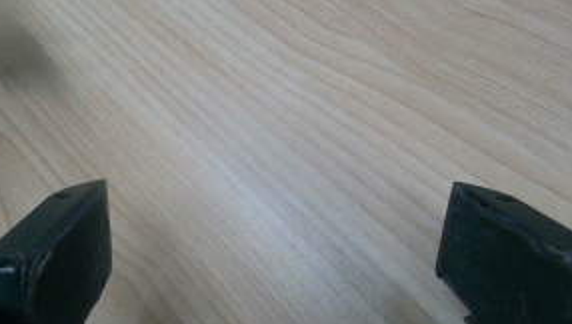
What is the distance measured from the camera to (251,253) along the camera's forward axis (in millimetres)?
121

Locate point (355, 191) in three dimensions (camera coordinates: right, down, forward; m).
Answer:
(0.020, 0.009, 0.135)

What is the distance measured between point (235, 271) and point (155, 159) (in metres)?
0.047

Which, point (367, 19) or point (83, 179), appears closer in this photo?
point (83, 179)

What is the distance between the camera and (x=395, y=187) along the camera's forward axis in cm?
13.7

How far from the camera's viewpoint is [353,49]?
0.174m

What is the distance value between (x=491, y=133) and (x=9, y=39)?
0.611 ft

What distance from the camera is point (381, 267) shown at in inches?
4.76

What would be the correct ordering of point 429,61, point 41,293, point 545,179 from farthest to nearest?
point 429,61, point 545,179, point 41,293

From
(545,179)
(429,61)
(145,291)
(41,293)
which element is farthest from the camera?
(429,61)

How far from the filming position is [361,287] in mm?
117

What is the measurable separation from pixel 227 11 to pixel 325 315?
0.431 ft

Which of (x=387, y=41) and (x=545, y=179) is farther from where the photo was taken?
(x=387, y=41)

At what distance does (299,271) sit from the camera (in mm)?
118

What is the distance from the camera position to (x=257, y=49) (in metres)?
0.171

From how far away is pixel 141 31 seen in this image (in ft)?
0.574

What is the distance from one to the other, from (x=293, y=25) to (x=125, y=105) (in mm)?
76

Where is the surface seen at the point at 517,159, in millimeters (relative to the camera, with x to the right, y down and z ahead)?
(72, -1, 146)

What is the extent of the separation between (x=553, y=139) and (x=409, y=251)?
6.6cm

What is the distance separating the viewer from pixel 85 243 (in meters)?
0.074

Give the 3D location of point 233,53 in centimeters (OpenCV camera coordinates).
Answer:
(-2.1, -4.2, 17.0)

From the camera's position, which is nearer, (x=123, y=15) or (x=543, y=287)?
(x=543, y=287)

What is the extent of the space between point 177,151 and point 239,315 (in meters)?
0.058
